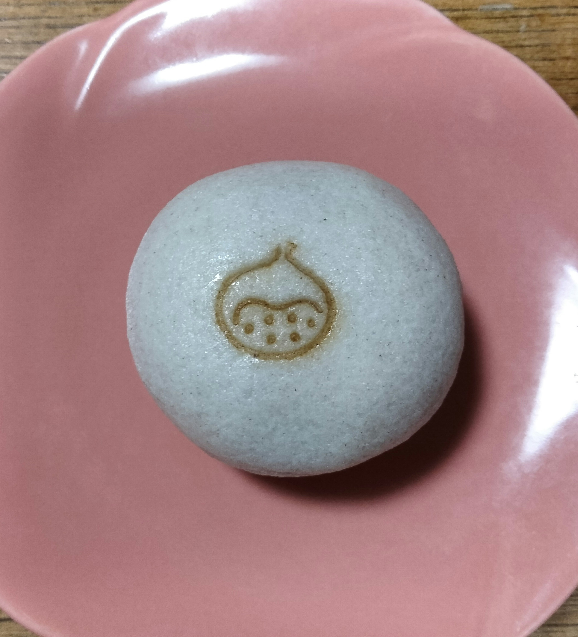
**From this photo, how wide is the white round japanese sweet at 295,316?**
51 millimetres

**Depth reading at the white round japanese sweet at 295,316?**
120 millimetres

